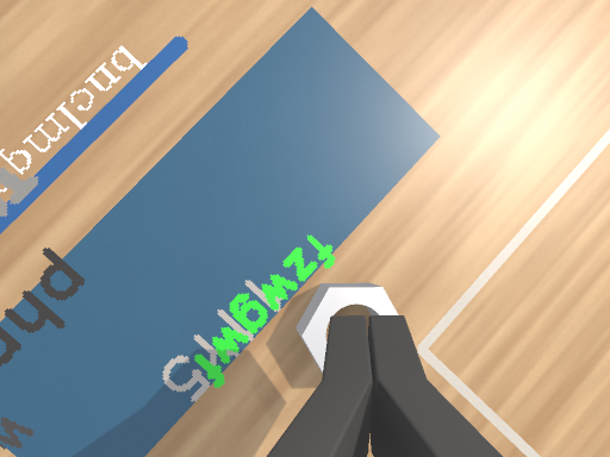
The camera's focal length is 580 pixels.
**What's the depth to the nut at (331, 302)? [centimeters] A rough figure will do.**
That's 15 cm.

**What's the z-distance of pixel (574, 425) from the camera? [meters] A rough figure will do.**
About 0.18 m.

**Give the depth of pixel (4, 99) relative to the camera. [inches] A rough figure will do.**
Depth: 6 in.

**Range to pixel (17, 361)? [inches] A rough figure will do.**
Roughly 6 in from the viewpoint.

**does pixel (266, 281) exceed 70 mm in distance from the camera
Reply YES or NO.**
YES

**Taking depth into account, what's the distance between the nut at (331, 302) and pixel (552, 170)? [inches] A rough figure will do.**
About 3 in, straight-line.

